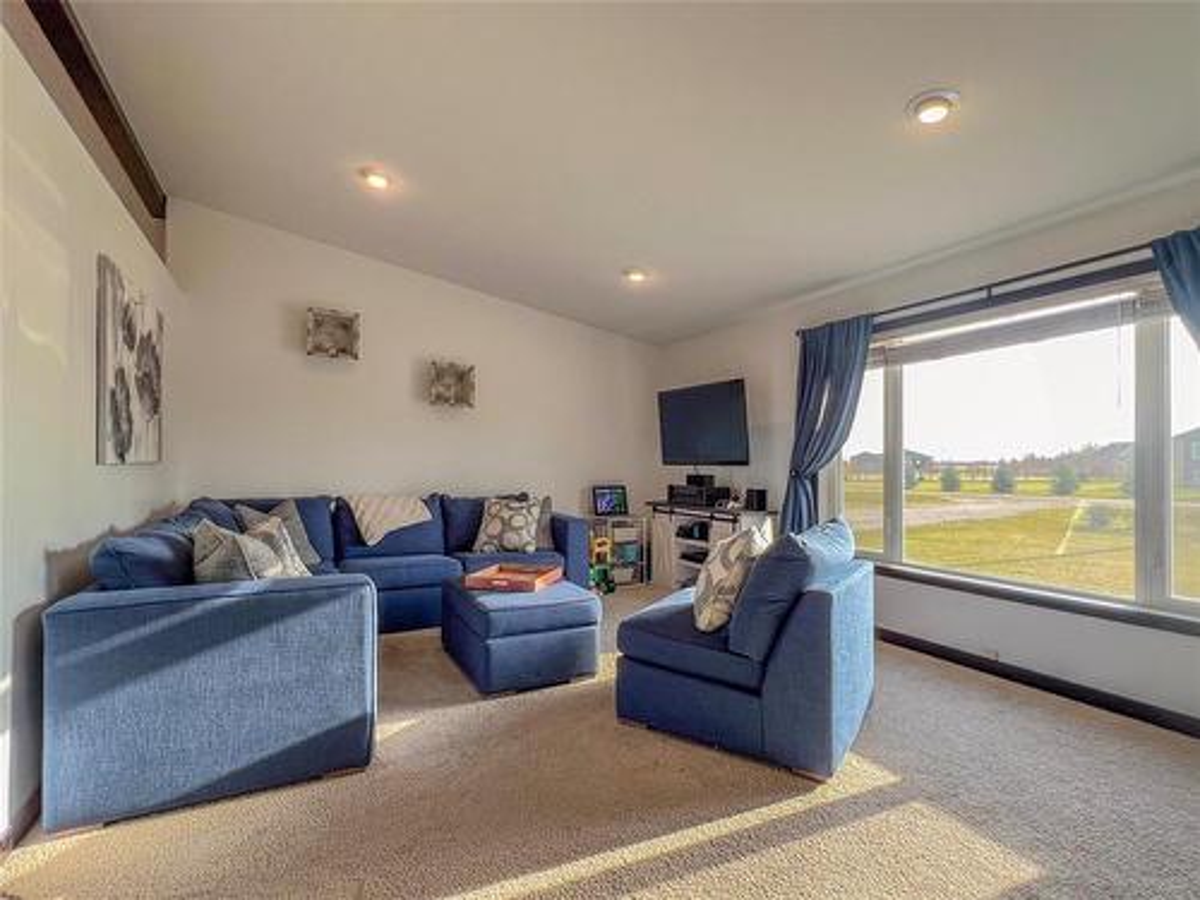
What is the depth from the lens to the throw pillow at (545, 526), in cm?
448.4
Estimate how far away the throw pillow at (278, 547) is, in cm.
273.2
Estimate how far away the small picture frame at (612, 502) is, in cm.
550.8
